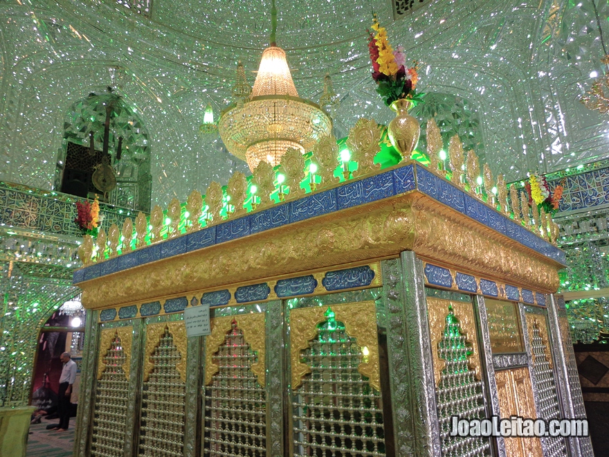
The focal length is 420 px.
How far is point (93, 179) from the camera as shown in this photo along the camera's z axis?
6.03m

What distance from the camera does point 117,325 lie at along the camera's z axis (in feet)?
10.3

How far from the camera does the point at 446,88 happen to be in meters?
5.37

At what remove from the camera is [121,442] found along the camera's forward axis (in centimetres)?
277

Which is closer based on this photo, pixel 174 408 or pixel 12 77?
pixel 174 408

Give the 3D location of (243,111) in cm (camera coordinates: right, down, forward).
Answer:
(-40, -78, 281)

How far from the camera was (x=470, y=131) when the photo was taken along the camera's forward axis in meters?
5.41

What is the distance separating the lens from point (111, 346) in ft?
10.3

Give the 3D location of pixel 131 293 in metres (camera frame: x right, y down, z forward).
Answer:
(-1.21, 0.45, 2.95)

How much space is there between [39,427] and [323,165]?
6588mm

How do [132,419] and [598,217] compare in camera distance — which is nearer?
[132,419]

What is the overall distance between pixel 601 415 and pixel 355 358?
2851mm

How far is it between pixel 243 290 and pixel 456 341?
110cm

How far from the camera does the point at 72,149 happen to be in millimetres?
6387

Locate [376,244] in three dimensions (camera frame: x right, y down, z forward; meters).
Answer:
(0.29, 0.06, 1.69)

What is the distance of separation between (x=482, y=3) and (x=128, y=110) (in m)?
5.02

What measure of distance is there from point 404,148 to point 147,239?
6.40ft

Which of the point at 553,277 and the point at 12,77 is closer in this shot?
the point at 553,277

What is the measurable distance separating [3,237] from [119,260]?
227 centimetres

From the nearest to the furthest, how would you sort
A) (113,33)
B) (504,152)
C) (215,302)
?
1. (215,302)
2. (504,152)
3. (113,33)

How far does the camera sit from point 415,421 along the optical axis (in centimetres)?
150

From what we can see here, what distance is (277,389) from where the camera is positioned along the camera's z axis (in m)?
1.99

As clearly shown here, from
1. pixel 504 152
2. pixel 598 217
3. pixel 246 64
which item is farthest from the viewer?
pixel 246 64
